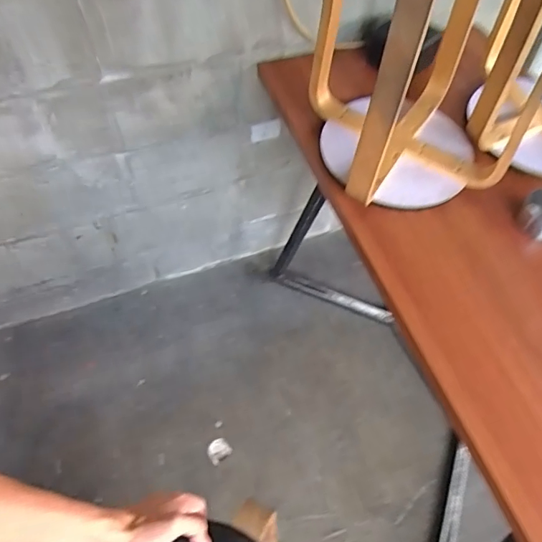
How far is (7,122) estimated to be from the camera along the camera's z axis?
979mm

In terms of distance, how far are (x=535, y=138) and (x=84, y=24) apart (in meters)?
0.907

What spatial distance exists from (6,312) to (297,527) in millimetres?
988

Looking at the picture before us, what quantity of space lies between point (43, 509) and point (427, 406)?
1.101 m

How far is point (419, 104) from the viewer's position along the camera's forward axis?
95.5 cm

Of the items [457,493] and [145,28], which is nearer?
[145,28]

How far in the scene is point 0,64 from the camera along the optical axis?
0.886 m

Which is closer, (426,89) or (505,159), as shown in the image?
(505,159)

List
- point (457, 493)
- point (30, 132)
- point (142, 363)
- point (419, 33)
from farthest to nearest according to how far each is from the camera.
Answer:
point (142, 363) > point (457, 493) > point (30, 132) > point (419, 33)

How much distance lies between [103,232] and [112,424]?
20.36 inches

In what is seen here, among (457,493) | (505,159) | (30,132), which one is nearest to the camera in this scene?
(505,159)

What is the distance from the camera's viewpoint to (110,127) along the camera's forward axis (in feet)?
3.523

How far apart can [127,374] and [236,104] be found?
828 millimetres

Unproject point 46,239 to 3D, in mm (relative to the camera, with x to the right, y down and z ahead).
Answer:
(-577, -85, 1297)

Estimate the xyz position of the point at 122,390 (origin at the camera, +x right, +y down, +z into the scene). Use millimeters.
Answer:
(-413, 328, 1444)

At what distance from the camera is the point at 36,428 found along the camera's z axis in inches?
55.25

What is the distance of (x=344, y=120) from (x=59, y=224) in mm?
774

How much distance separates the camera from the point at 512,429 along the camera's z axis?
2.255 feet

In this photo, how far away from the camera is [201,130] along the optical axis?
45.59 inches

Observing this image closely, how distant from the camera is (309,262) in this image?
5.585ft

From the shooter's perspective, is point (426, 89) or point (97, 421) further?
point (97, 421)

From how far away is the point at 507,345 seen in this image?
0.740 meters

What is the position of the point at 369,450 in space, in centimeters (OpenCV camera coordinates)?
(27.0, 48.0, 137.1)
